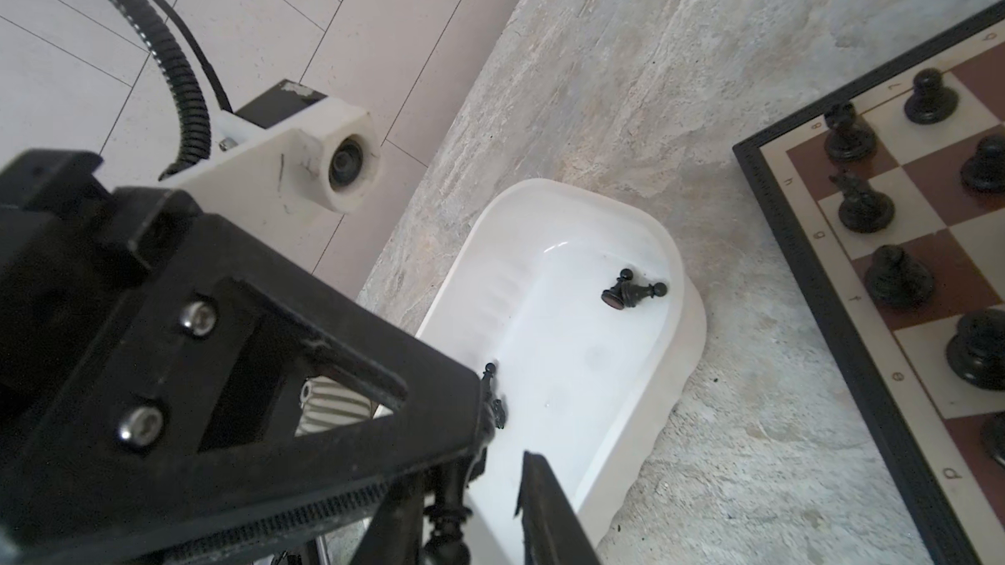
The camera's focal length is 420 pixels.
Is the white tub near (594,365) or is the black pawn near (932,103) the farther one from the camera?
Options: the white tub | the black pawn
the white tub
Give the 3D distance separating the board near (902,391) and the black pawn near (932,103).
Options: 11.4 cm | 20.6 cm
11.4 cm
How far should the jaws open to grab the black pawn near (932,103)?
1.8 cm.
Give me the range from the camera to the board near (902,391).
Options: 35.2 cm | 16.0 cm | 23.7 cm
16.0 cm
